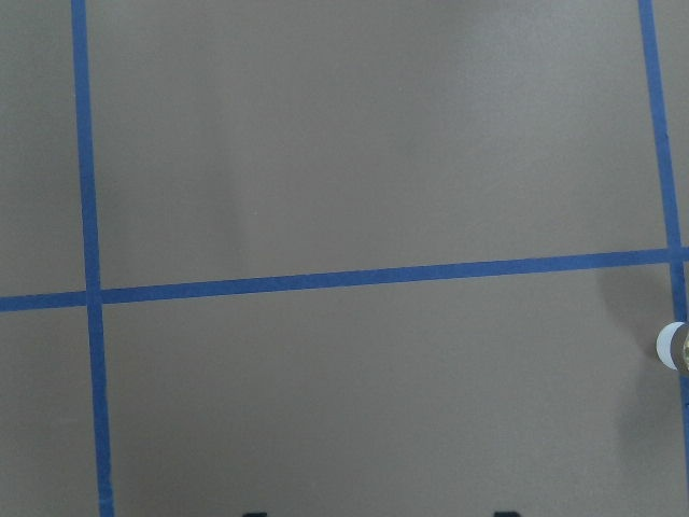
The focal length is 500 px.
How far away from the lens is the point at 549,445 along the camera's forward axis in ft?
1.129

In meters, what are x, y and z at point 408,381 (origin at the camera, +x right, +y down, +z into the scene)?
(0.044, 0.083, 0.344)

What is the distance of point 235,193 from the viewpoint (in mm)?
347

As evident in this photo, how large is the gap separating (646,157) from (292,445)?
31.8cm

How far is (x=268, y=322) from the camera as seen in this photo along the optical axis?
345 millimetres

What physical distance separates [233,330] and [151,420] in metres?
0.083

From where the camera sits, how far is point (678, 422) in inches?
13.60

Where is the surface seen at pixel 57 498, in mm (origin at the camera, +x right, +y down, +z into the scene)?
(-196, 163, 340)

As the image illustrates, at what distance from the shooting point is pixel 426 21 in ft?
1.152

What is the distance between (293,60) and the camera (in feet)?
1.146

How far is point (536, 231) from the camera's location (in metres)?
0.348

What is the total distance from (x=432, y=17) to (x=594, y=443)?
1.040 ft

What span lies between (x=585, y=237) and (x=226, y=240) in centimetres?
24.9

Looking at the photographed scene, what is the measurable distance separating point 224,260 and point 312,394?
0.364 feet

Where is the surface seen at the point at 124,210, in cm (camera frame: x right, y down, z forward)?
(-15.2, -3.5, 34.6)

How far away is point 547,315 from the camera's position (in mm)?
346

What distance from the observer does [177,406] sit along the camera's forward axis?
34.3cm

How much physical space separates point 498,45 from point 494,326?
0.646 ft
